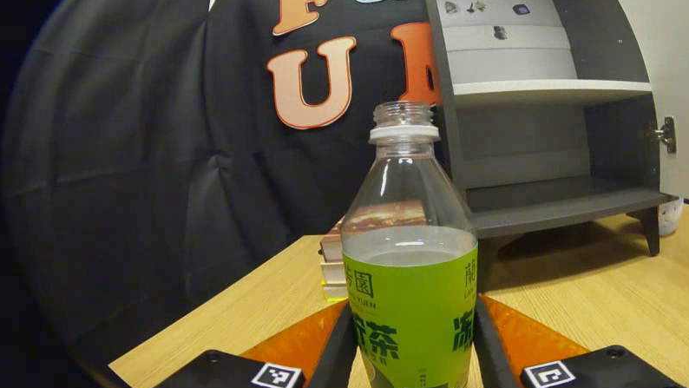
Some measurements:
Operator: What is the depth value of the grey cabinet at (545, 120)? Give it in cm.
Robot: roughly 45.0 cm
Operator: Depth reading at the spot at pixel (485, 279)? Give it in cm.
Robot: roughly 38.3 cm
Operator: How far into the scene is the spot at pixel (453, 292), counting from the camera? Give it in cm.
Robot: roughly 9.4 cm
Operator: How distant is the grey cabinet at (545, 120) from the spot at pixel (453, 292)? Give it in cm.
Robot: roughly 56.2 cm
Operator: What's the as-the-crow-flies distance from the spot at pixel (232, 84) to the spot at pixel (485, 279)? Give it in cm.
Robot: roughly 100.4 cm
Operator: Could you work out the distance between the spot at pixel (578, 119) and the spot at pixel (620, 264)? Give it in cm.
Robot: roughly 37.4 cm
Operator: How far off is the spot at pixel (578, 119) from whoever took this picture? Give it in cm.
Robot: roughly 42.2 cm
